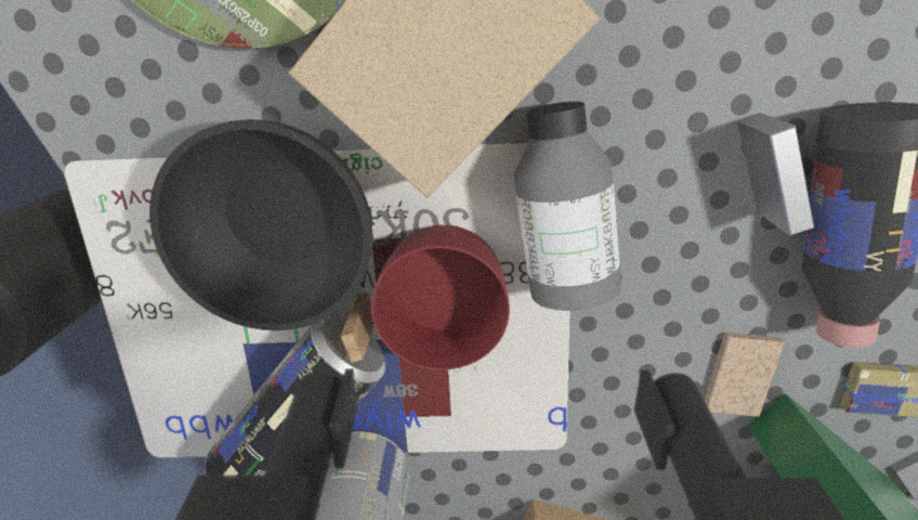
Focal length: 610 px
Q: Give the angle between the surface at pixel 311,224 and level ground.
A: 0 degrees.
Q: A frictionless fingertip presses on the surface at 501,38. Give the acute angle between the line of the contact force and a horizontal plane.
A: 90 degrees.
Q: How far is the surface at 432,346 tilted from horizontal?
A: 86 degrees.
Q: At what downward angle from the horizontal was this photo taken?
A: 68 degrees.
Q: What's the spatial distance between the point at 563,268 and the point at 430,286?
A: 9.4cm.
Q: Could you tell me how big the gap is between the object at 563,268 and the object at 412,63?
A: 1.0cm.
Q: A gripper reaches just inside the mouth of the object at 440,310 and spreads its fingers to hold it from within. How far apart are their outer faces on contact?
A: 7.5cm.
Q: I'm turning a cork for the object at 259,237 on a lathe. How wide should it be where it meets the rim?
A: 11.2cm.
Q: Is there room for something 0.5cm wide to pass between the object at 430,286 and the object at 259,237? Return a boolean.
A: True
